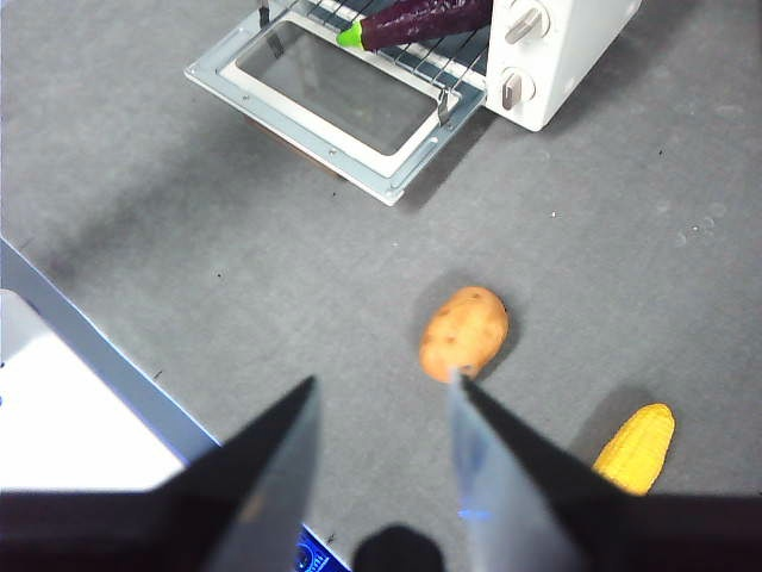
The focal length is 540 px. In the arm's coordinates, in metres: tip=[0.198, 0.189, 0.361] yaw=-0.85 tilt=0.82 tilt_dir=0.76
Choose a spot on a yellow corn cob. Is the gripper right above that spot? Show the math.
Yellow corn cob: pixel (631, 459)
Going straight down, the gripper lands at: (402, 497)
Gap right in the picture ≈ 0.173 m
Gap up in the picture ≈ 0.024 m
Picture right, in the arm's axes = (cos(yaw), sin(yaw)) = (cos(-0.85), sin(-0.85)) = (0.660, -0.751)
Picture up, in the arm's axes = (-sin(yaw), cos(yaw)) = (0.751, 0.660)
Move = gap right * picture right + gap up * picture up = 0.173 * (0.660, -0.751) + 0.024 * (0.751, 0.660) = (0.132, -0.114) m
Goal = tip + move = (0.198, 0.189) + (0.132, -0.114) = (0.330, 0.075) m
Distance to move = sqrt(0.132^2 + (-0.114)^2) = 0.174 m
Lined up (within 0.02 m)? 0.174 >= 0.02, so no
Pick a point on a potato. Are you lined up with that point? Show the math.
Potato: pixel (467, 333)
Going straight down, the gripper lands at: (402, 497)
Gap right in the picture ≈ 0.054 m
Gap up in the picture ≈ 0.119 m
Picture right, in the arm's axes = (cos(yaw), sin(yaw)) = (cos(-0.85), sin(-0.85)) = (0.660, -0.751)
Picture up, in the arm's axes = (-sin(yaw), cos(yaw)) = (0.751, 0.660)
Move = gap right * picture right + gap up * picture up = 0.054 * (0.660, -0.751) + 0.119 * (0.751, 0.660) = (0.125, 0.038) m
Goal = tip + move = (0.198, 0.189) + (0.125, 0.038) = (0.323, 0.227) m
Distance to move = sqrt(0.125^2 + 0.038^2) = 0.131 m
Lined up (within 0.02 m)? 0.131 >= 0.02, so no
